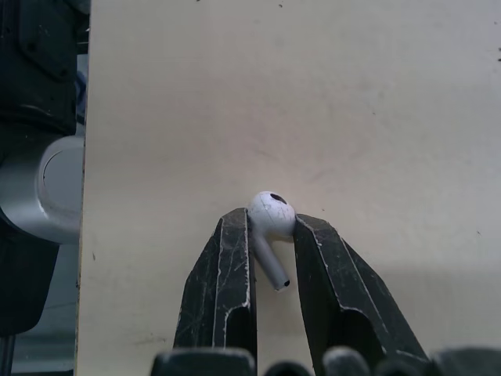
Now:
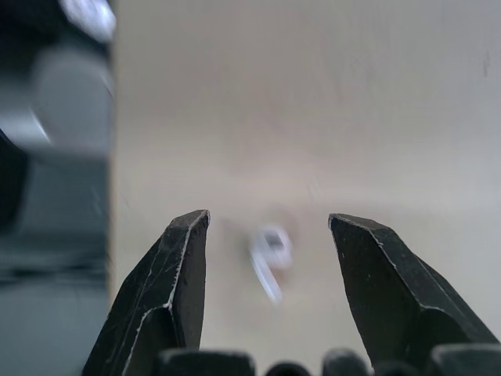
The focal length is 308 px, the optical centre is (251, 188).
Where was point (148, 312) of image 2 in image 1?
on the gripper
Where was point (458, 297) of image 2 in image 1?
on the gripper
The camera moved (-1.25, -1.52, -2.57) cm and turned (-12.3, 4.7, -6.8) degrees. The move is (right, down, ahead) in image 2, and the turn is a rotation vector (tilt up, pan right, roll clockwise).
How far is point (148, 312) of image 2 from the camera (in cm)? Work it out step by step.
In image 1: it moves with the camera, so can't triangulate
Depth ≈ 5.8 cm
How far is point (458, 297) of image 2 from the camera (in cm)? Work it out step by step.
In image 1: it moves with the camera, so can't triangulate
Depth ≈ 6.1 cm
